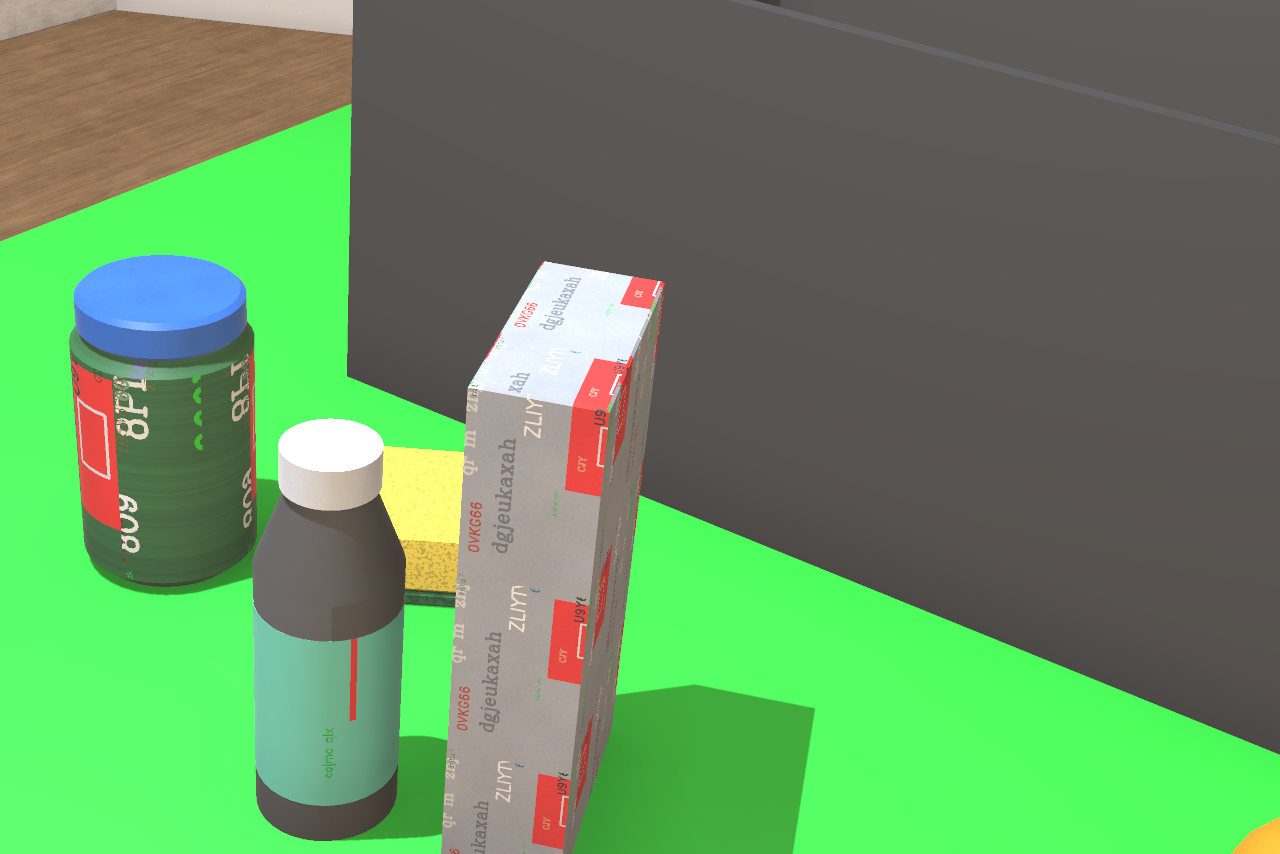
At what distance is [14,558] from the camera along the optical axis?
0.65 meters

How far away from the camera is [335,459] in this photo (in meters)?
0.48

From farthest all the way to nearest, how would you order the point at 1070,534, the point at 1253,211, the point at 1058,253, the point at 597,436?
the point at 1070,534 > the point at 1058,253 > the point at 1253,211 > the point at 597,436

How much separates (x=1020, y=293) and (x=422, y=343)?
284 millimetres

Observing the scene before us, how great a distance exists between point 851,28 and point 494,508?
24.7 cm

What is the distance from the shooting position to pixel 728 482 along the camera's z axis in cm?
70.6

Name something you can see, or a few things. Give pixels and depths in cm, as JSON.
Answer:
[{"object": "box", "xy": [546, 557], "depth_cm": 46.4}, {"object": "jar", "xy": [165, 418], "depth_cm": 59.9}]

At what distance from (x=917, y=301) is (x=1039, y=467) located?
0.08 m

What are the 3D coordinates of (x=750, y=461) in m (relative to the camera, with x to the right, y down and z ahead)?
(0.045, 0.014, 0.695)

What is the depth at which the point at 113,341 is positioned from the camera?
58.8 cm

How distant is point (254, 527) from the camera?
0.66 m

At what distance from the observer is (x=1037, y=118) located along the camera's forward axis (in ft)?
1.89

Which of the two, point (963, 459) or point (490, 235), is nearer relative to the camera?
point (963, 459)

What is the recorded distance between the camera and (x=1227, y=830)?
0.58 m

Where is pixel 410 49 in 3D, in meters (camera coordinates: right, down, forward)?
(-0.095, -0.157, 0.703)

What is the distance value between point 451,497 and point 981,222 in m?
0.23

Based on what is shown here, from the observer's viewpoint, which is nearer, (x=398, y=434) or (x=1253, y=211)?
(x=1253, y=211)

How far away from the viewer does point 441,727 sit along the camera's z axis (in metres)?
0.59
